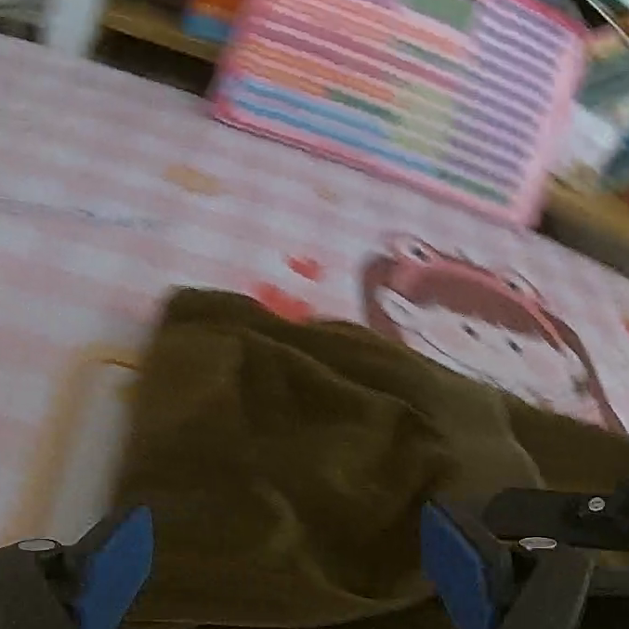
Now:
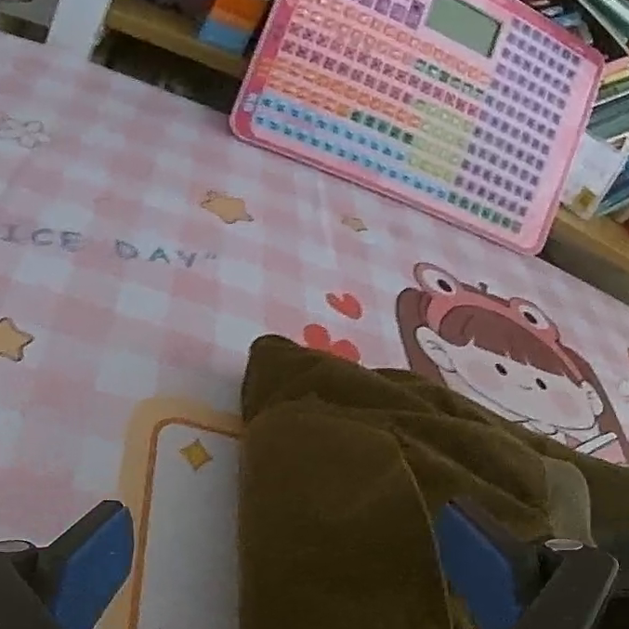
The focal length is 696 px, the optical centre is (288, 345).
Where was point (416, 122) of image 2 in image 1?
[398, 100]
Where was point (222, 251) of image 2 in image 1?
[185, 219]
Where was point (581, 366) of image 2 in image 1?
[564, 333]
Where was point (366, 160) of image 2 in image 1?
[352, 140]
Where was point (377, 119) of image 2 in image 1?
[359, 99]
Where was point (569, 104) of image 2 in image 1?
[554, 77]
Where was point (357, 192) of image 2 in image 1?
[339, 170]
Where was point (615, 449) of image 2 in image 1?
[592, 411]
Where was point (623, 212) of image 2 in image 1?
out of view
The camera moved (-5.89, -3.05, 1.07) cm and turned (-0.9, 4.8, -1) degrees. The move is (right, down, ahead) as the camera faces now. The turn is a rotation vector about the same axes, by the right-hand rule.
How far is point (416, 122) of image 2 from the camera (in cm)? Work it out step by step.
Match in image 1: (398, 100)
Lens distortion: too large to triangulate
Depth by eye ≈ 55.8 cm
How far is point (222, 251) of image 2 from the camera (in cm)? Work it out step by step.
Match in image 1: (185, 219)
Lens distortion: small
Corrected for the turn = (185, 219) rotated by (0.9, -4.8, 1) degrees = (126, 203)
Parallax in x = 126 − 222 = -96 px
Pixels from centre = 126 − 288 = -162 px
Depth = (focal length × move right − pixels from centre × move ahead) / parallax = (696 × (-5.89) − (-162) × 1.07) / (-96) = (-4099.44 − (-173.34)) / (-96) = -3926.1 / (-96) = 40.9 cm
